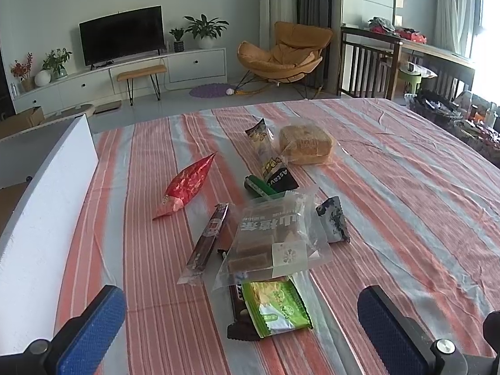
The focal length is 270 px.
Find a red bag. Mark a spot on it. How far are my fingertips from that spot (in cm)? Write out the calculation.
Where the fingertips would meet: pixel (239, 278), depth ≈ 13.1 cm
Red bag: pixel (185, 184), depth ≈ 33.3 cm
Ahead = object depth - fingertip depth = 33.3 - 13.1 = 20.2 cm
Right of the fingertips ≈ -6.6 cm
Down from the fingertips ≈ -6.3 cm
Distance = sqrt(ahead^2 + right^2 + down^2) = sqrt(20.2^2 + (-6.6)^2 + (-6.3)^2) = 22.2 cm
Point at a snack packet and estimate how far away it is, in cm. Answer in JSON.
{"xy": [277, 174], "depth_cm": 35.5}
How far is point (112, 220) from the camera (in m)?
0.325
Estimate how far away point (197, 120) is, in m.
0.562
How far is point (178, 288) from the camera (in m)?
0.246
